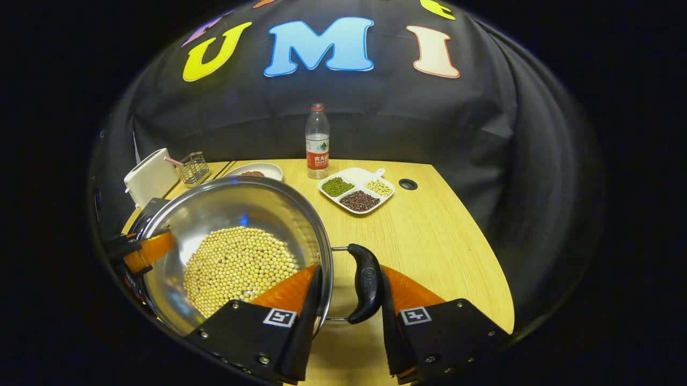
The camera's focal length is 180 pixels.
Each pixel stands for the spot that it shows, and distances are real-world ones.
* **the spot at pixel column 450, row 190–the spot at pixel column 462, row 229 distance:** 6.9 in
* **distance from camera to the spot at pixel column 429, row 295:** 3.1 in
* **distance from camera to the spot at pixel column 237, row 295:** 5.5 in
